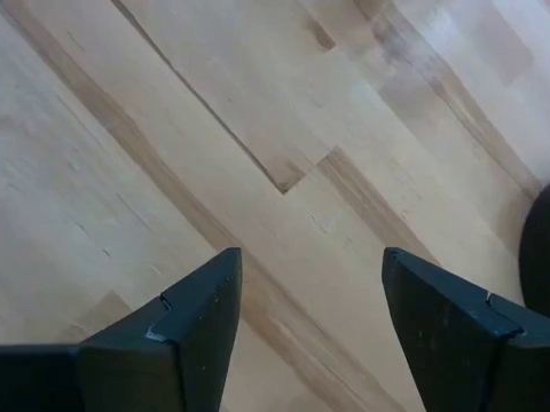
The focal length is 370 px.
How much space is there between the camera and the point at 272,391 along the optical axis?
6.78 inches

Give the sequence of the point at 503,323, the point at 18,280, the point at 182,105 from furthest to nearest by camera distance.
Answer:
the point at 182,105, the point at 18,280, the point at 503,323

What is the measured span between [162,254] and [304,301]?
0.071 m

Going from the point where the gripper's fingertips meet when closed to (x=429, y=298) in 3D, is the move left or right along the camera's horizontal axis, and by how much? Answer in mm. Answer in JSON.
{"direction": "right", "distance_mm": 19}

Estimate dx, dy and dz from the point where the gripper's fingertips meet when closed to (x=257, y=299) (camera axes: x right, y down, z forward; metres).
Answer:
(-0.022, 0.026, 0.069)

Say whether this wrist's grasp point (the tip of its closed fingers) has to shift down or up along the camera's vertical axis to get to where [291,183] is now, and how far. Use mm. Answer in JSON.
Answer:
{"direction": "up", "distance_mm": 30}

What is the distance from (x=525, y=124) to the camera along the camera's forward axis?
0.818 feet

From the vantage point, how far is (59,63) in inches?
6.75

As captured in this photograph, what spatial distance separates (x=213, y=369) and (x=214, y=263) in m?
0.025

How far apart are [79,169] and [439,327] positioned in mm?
156

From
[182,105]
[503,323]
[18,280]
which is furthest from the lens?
[182,105]

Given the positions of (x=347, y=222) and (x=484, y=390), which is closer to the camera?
(x=484, y=390)

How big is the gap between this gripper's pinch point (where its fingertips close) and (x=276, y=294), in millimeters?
77

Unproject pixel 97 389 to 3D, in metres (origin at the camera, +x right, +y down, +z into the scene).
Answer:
(-0.018, 0.019, 0.038)

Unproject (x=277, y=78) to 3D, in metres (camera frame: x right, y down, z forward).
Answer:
(0.002, -0.069, 0.201)

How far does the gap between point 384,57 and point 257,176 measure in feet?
0.370

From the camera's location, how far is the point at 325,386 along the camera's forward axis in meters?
0.180

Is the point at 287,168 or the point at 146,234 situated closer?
the point at 146,234

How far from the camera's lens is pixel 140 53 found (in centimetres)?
18.3

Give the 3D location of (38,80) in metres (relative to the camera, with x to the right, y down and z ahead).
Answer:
(-0.105, -0.056, 0.168)

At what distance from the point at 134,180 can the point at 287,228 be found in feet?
0.248

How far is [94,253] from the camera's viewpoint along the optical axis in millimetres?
162

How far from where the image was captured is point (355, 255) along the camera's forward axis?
196mm

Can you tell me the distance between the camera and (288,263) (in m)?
0.185

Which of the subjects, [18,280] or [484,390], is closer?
[484,390]

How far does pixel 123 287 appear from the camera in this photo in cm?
16.3

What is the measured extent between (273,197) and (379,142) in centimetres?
7.3
